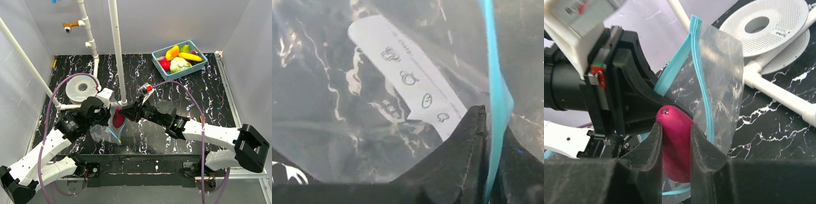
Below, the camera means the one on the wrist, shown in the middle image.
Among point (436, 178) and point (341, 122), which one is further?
point (341, 122)

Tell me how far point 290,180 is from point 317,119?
0.174ft

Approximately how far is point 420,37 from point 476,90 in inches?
2.51

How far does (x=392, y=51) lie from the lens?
1.075ft

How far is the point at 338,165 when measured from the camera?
0.338 metres

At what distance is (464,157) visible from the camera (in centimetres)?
9.5

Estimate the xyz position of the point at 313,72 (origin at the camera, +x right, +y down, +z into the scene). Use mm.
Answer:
(-73, -24, 334)

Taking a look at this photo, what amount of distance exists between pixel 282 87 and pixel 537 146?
0.692 feet

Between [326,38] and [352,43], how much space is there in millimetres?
21

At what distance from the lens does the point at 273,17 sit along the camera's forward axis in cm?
32.8

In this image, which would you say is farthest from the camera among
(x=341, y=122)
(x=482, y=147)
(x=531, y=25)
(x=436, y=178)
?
(x=341, y=122)

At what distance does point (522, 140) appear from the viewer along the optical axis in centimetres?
31.5

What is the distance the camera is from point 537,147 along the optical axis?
313 millimetres

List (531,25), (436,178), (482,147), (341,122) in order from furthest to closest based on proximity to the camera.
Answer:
(341,122)
(531,25)
(482,147)
(436,178)

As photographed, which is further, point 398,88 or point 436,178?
point 398,88

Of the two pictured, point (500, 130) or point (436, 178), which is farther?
point (500, 130)

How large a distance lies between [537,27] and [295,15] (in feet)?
0.636

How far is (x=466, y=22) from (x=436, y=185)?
25.8 centimetres

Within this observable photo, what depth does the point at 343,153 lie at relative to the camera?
0.336 m

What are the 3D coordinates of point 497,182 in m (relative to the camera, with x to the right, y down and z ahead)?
(0.018, 0.016, 0.079)

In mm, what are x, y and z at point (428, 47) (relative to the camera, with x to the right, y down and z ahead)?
(17, -45, 324)

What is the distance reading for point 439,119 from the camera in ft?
1.062

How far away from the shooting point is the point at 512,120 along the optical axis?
31.6 centimetres
